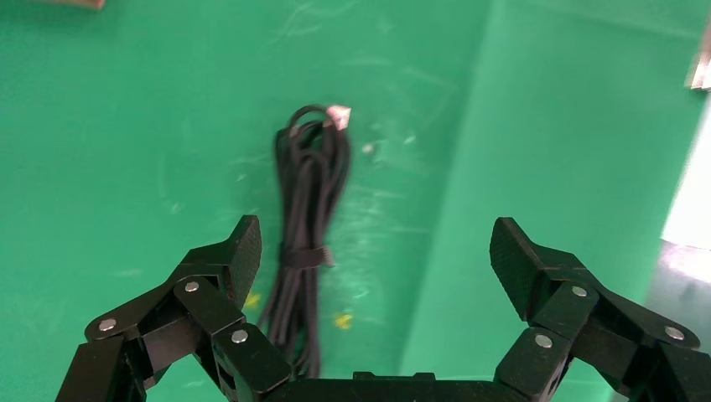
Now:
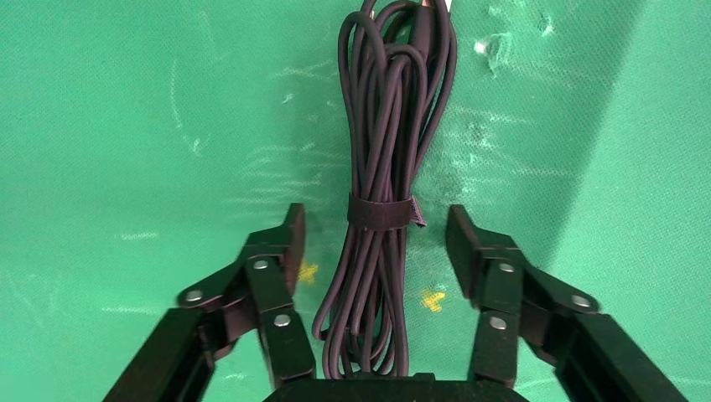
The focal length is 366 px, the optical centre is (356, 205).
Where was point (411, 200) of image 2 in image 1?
[322, 248]
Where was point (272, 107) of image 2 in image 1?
[230, 183]
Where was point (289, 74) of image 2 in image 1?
[242, 162]
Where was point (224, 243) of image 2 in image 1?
hidden
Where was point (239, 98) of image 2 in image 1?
[207, 176]
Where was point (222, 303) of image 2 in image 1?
on the gripper
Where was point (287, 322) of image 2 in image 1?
on the gripper
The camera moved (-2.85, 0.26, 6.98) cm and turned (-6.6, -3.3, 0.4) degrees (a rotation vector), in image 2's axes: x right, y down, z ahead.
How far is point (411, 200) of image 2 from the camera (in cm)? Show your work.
Same point in image 1: (322, 248)
Lens distortion: small
Corrected for the turn = (322, 248) rotated by (6.6, 3.3, -0.4) degrees = (344, 206)
Disparity in x = 344 − 411 = -67 px
Pixels from centre = 344 − 356 = -12 px
Depth = (focal length × move right − pixels from centre × move ahead) ÷ disparity = (366 × (-2.85) − (-12) × 6.98) ÷ (-67) = (-1043.1 − (-83.76)) ÷ (-67) = -959.34 ÷ (-67) = 14.3 cm
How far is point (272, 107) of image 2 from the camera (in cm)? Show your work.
Same point in image 1: (230, 183)
Lens distortion: small
Corrected for the turn = (230, 183) rotated by (6.6, 3.3, -0.4) degrees = (251, 142)
Disparity in y = 142 − 107 = 35 px
Pixels from centre = 142 − 205 = -63 px
Depth = (focal length × move down − pixels from centre × move ahead) ÷ disparity = (366 × 0.26 − (-63) × 6.98) ÷ 35 = (95.16 − (-439.74)) ÷ 35 = 534.9 ÷ 35 = 15.3 cm
